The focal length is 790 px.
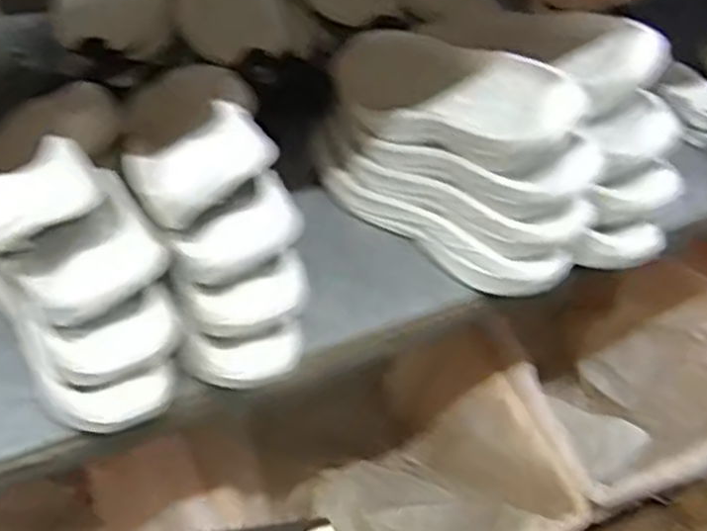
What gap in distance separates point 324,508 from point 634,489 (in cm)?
47.1

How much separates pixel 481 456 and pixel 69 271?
0.833m

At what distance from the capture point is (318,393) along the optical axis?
1.472 metres

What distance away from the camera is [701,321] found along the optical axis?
135.8 centimetres

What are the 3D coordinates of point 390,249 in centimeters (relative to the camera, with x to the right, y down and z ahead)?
(3.5, -1.5, 75.7)

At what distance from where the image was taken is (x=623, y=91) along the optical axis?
680mm

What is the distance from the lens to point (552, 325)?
160.8cm

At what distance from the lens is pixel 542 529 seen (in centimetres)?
102.8

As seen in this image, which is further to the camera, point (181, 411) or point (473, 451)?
point (473, 451)

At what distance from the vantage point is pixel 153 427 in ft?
1.993

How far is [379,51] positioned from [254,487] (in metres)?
0.678

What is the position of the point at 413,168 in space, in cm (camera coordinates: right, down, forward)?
(5.4, -8.7, 71.1)

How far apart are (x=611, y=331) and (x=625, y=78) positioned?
912mm

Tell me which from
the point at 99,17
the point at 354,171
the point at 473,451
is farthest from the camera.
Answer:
the point at 473,451

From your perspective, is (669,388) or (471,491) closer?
(471,491)

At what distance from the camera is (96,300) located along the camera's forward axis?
49.9 centimetres

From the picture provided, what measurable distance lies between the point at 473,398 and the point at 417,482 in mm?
198

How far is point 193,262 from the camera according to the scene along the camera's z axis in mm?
532

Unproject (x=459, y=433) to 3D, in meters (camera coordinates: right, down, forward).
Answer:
(0.165, 0.261, 1.221)

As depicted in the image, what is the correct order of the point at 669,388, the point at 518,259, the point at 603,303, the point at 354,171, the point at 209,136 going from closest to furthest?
1. the point at 209,136
2. the point at 518,259
3. the point at 354,171
4. the point at 669,388
5. the point at 603,303

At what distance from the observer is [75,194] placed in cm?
48.6

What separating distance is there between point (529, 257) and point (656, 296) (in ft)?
2.793

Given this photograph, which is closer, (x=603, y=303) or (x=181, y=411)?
(x=181, y=411)
